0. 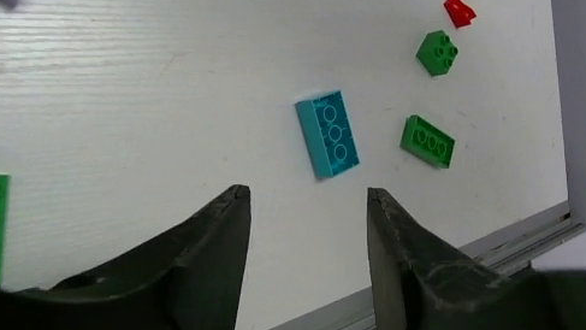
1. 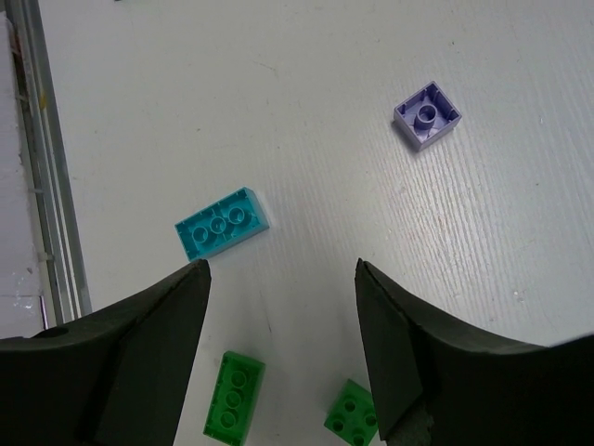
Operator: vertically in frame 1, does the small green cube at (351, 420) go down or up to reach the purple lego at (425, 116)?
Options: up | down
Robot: up
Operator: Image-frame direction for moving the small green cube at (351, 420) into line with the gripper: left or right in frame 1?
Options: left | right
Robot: left
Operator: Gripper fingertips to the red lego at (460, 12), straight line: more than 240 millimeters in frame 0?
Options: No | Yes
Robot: Yes
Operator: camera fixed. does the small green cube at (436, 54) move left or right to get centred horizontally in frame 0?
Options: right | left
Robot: left
